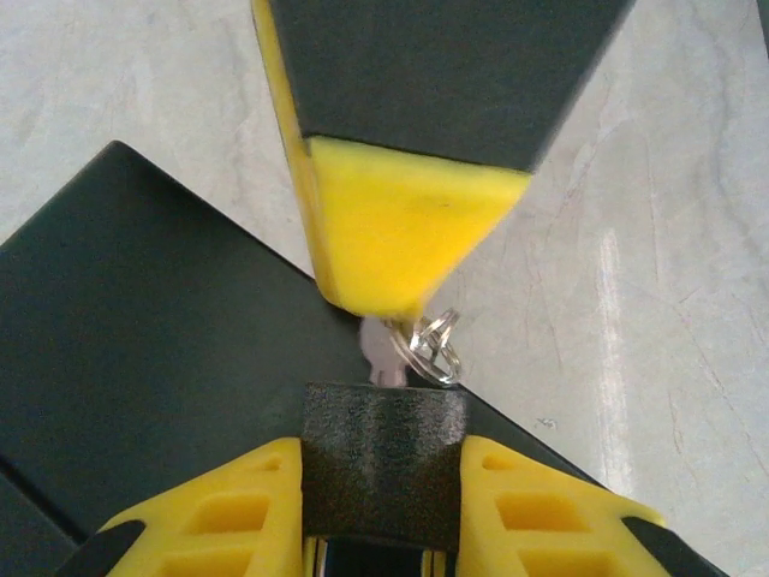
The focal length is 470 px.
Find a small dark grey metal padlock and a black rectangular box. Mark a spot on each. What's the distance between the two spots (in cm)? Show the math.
Small dark grey metal padlock: at (382, 433), depth ≈ 8.6 cm
Black rectangular box: at (144, 361), depth ≈ 10.3 cm
Gap in the image plane ≈ 5.3 cm
Depth gap = 10.3 - 8.6 = 1.7 cm
Distance = sqrt(gap in the image plane^2 + depth gap^2) = sqrt(5.3^2 + 1.7^2) = 5.6 cm
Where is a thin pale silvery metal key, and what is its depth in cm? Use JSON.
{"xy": [382, 351], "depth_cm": 10.2}
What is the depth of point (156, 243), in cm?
11.2
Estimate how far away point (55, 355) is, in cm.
10.4
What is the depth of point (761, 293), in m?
0.285
